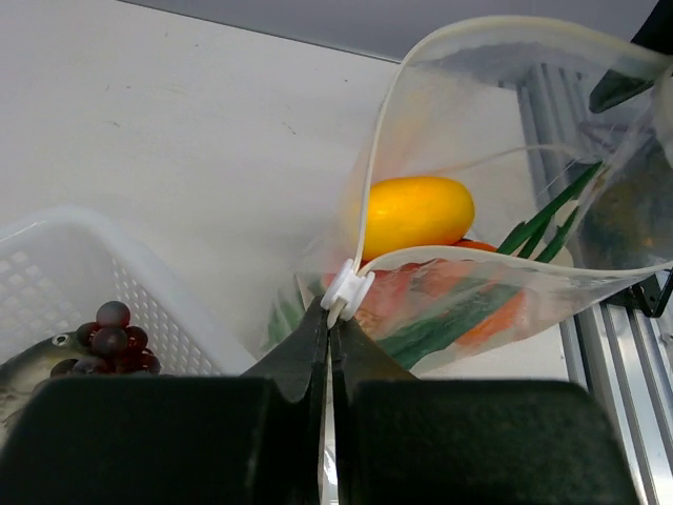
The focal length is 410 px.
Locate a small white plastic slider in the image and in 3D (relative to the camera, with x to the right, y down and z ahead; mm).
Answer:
(347, 289), at (3, 10, 122)

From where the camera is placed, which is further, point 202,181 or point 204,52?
point 204,52

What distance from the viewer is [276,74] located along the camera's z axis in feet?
1.71

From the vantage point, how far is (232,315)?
352 mm

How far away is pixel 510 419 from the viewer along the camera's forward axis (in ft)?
0.10

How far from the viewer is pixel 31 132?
41.3cm

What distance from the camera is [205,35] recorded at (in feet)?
1.76

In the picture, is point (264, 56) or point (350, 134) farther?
point (264, 56)

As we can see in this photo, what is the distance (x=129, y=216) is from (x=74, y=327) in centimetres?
12.2

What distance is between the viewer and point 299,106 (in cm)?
49.7

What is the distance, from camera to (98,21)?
0.52 metres

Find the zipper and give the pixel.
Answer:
(370, 158)

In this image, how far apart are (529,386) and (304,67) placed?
57.0 centimetres

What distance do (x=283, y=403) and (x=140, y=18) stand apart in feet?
2.11

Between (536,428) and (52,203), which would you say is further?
(52,203)

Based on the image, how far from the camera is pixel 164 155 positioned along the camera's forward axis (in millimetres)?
427

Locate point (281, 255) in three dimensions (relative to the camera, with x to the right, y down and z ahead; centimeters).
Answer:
(-5.4, -0.1, 38.9)

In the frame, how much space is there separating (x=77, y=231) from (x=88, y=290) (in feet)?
0.18

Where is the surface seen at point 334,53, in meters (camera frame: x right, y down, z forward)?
(-0.004, -0.281, 0.564)
